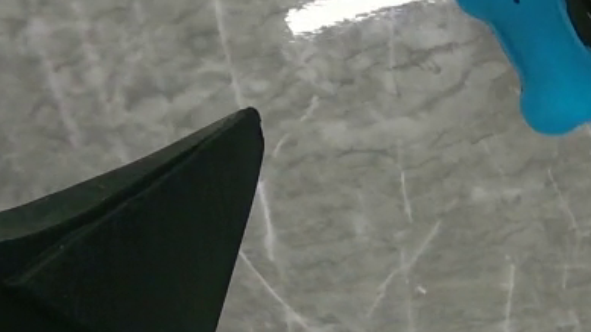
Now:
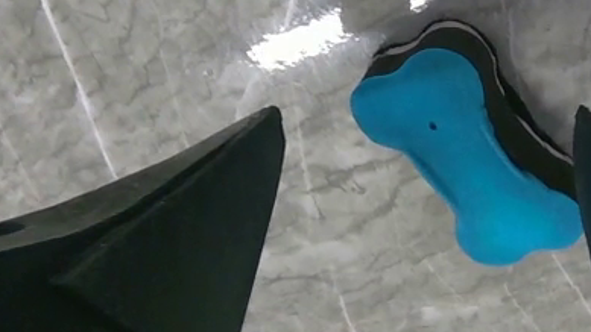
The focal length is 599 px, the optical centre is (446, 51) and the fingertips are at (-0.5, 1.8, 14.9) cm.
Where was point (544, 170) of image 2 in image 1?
out of view
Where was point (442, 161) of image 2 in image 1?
[520, 33]
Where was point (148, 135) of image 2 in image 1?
[260, 7]
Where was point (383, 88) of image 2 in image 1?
out of view
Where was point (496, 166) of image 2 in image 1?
[565, 40]
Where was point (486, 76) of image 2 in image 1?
out of view
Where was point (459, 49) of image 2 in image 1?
out of view
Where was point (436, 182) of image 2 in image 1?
[512, 52]
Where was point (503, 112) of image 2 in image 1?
out of view
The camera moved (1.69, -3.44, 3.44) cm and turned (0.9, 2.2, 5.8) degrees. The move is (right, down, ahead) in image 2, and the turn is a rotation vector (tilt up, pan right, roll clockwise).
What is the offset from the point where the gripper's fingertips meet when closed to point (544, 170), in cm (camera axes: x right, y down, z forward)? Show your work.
In image 1: out of view, so can't triangulate
Depth by eye ≈ 16.1 cm
Right of the camera = (x − centre x) × depth ÷ focal length = (544 − 446) × 16.1 ÷ 599 = 2.6 cm
Down from the camera = (y − centre y) × depth ÷ focal length = (170 − 51) × 16.1 ÷ 599 = 3.2 cm
From the fingertips = (right, down, depth) − fingertips = (2.6, 3.2, 16.1) − (-0.5, 1.8, 14.9) = (3.1, 1.4, 1.2) cm
If I closed now, would that point be between the fingertips? no
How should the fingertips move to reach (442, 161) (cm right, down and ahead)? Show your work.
In image 1: (520, 33)
Lens distortion: small
Corrected for the turn = (520, 33) rotated by (-0.9, -2.2, -5.8) degrees = (495, 36)
Disparity in y = 36 − 161 = -125 px
Pixels from centre = 36 − 51 = -15 px
Depth = (focal length × move down − pixels from centre × move ahead) ÷ disparity = (599 × (-3.44) − (-15) × 3.44) ÷ (-125) = (-2060.56 − (-51.6)) ÷ (-125) = -2008.96 ÷ (-125) = 16.1 cm
Right of the camera = (x − centre x) × depth ÷ focal length = (442 − 446) × 16.1 ÷ 599 = -0.1 cm
Down from the camera = (y − centre y) × depth ÷ focal length = (161 − 51) × 16.1 ÷ 599 = 3.0 cm
From the fingertips = (right, down, depth) − fingertips = (-0.1, 3.0, 16.1) − (-0.5, 1.8, 14.9) = (0.4, 1.2, 1.2) cm
If I closed now, would that point be between the fingertips? maybe
